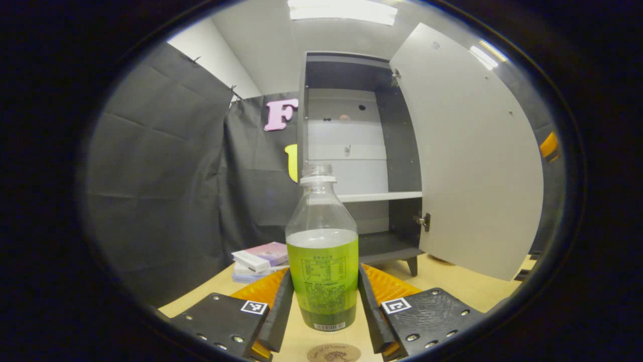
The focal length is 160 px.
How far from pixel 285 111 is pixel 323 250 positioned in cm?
133.8

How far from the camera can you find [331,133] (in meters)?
0.737

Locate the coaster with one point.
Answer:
(334, 353)

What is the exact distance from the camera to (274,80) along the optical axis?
2315 millimetres

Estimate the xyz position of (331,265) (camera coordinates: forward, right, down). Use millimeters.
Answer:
(103, 7, 70)

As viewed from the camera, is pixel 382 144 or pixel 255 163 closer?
pixel 382 144

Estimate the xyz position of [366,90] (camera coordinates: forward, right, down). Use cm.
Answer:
(75.4, 25.8, -59.3)

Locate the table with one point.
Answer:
(452, 281)

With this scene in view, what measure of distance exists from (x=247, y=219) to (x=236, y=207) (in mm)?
121

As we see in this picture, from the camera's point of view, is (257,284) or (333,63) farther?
(333,63)

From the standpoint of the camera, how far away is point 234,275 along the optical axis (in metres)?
0.428

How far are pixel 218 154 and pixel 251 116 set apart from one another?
0.453m

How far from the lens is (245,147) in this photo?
1.061 metres

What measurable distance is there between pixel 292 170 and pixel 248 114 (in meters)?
0.715

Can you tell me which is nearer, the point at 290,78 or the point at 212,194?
the point at 212,194

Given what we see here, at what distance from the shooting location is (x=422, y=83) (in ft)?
1.115

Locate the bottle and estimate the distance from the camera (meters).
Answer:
(322, 261), 0.103 meters

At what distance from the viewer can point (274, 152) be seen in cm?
107.3

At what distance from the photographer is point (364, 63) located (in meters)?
0.487

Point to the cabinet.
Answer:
(351, 150)

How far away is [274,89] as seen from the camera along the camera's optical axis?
2614mm
